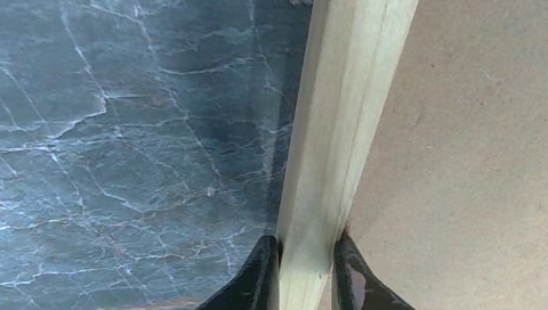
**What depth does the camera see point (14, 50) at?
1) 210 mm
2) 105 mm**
2

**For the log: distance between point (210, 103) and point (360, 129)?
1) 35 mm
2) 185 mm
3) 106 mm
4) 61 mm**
1

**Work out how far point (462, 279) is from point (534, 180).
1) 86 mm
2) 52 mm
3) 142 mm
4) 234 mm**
2

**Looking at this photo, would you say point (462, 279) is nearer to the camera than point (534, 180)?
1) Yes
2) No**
2

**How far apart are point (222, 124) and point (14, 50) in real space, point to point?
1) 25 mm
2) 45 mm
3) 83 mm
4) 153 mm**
2

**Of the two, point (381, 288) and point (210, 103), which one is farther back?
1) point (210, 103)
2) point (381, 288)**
1

